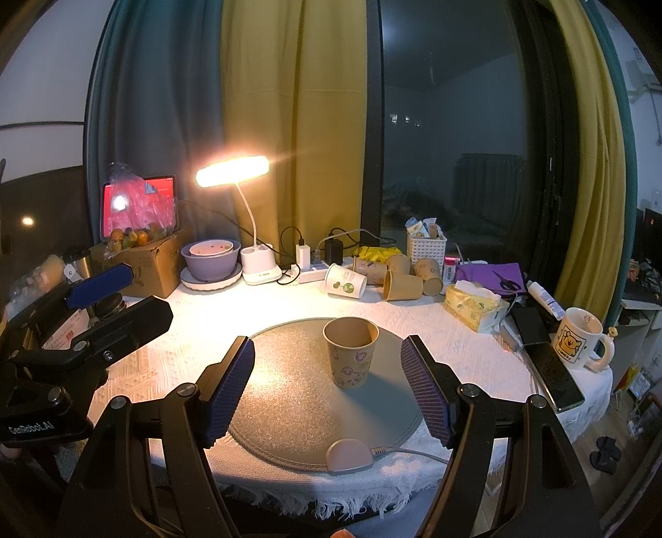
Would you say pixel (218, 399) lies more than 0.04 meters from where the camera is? yes
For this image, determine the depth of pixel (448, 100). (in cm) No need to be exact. approx. 65 centimeters
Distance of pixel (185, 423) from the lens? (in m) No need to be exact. approx. 0.05 meters
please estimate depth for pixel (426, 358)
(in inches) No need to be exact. approx. 4 inches
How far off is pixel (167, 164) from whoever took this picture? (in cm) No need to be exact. approx. 59 centimeters
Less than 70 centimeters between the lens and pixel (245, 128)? yes
